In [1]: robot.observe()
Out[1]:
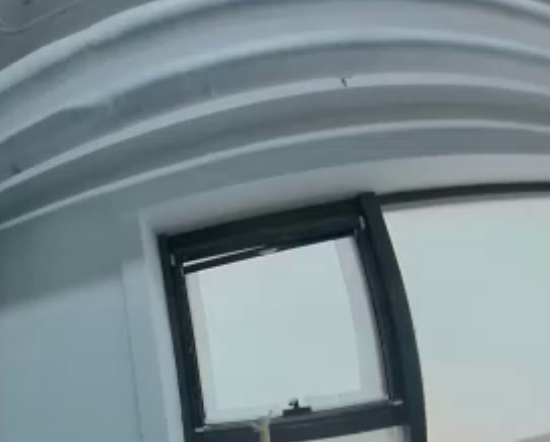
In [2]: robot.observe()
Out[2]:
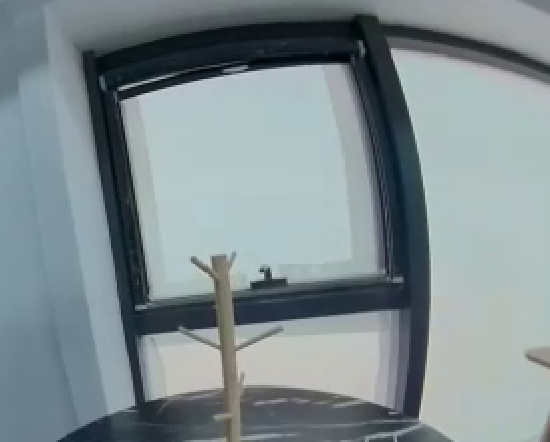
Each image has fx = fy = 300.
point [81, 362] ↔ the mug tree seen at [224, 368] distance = 42 cm
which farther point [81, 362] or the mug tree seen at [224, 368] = point [81, 362]
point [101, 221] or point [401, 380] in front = point [101, 221]
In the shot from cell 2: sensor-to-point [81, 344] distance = 54 cm
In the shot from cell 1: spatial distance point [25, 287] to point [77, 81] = 81 cm
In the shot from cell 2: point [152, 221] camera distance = 97 cm
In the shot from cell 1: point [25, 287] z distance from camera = 91 cm
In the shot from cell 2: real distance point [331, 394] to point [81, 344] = 60 cm
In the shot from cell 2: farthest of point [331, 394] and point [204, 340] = point [331, 394]
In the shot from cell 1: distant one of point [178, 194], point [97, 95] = point [178, 194]
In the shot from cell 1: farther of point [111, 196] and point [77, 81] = point [111, 196]
